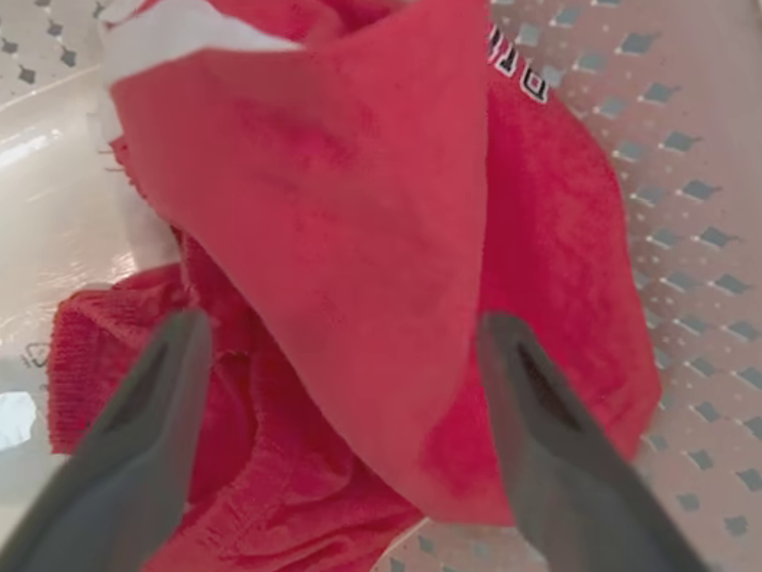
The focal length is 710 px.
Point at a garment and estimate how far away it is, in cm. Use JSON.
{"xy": [397, 230], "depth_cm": 13.2}
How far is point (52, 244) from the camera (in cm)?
23.0
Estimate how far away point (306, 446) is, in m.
0.18
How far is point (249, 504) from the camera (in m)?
0.18
